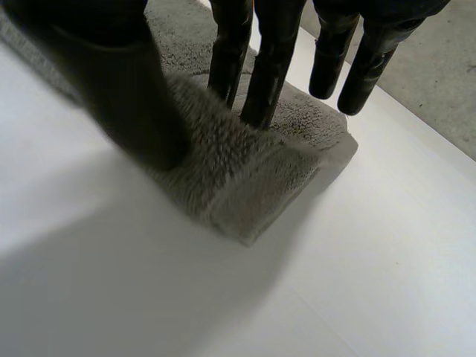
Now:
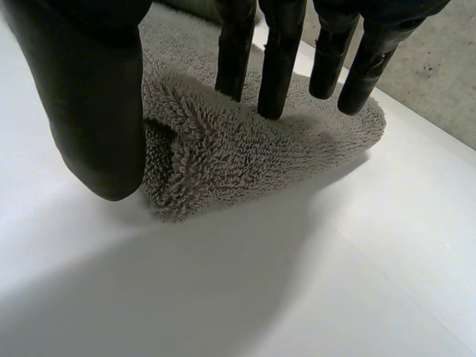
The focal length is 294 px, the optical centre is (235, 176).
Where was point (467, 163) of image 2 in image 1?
[384, 110]
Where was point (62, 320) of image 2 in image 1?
out of view
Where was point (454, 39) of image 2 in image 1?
out of view
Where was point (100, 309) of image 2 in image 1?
out of view
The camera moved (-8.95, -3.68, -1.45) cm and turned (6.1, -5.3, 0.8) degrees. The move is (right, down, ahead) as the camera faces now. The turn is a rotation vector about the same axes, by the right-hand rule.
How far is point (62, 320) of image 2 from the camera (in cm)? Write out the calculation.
In image 1: out of view, so can't triangulate
Depth ≈ 14.8 cm
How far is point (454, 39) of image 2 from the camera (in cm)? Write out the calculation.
In image 1: out of view, so can't triangulate
Depth ≈ 52.3 cm
